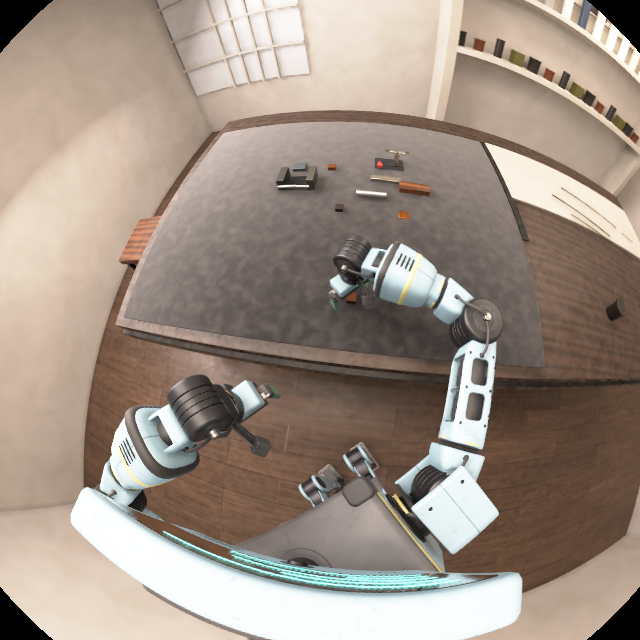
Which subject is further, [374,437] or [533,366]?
[374,437]

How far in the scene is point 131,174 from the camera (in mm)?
1760

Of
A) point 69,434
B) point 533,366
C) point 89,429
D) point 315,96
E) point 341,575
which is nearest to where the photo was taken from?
point 341,575

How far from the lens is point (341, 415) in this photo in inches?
55.39

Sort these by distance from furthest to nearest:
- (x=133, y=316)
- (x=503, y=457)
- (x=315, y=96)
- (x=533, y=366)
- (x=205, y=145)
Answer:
(x=205, y=145) → (x=315, y=96) → (x=503, y=457) → (x=133, y=316) → (x=533, y=366)

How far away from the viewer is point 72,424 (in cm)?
134.8

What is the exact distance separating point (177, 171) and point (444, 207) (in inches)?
123.12

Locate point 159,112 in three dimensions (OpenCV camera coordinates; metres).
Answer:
(-1.845, -2.386, 1.752)

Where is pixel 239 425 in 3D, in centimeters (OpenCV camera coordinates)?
(-12.0, 15.8, 34.0)

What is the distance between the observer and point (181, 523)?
47.32 inches

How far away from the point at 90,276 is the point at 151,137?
1.665m

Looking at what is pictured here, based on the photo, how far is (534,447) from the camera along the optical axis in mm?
1139

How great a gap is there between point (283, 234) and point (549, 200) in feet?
4.680

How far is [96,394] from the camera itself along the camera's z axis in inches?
63.01

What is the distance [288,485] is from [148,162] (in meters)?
3.285

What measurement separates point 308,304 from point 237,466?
123.1cm

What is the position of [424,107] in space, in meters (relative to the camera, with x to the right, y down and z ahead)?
(1.288, -2.618, 2.118)

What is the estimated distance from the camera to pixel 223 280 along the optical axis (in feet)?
2.775

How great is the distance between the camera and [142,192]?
199.2 centimetres

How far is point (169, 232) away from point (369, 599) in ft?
4.238

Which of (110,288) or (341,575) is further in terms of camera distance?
(110,288)

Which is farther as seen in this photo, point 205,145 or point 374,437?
point 205,145

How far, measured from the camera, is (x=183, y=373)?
1.592m
